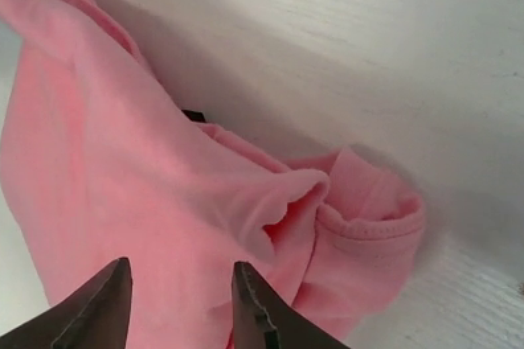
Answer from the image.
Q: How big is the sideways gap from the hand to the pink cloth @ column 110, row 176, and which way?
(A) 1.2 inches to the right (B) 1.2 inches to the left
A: B
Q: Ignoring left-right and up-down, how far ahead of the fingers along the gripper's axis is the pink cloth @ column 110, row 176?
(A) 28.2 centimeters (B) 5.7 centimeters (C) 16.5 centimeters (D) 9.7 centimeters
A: B
